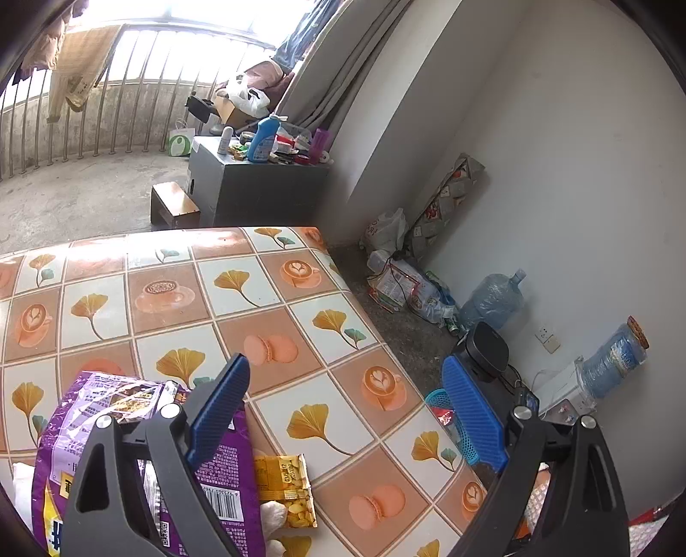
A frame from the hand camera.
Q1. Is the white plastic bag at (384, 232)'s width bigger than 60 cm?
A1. No

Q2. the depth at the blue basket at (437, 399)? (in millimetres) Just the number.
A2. 692

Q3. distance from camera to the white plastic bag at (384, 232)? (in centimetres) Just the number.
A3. 140

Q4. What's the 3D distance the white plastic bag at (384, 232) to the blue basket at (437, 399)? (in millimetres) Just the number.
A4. 949

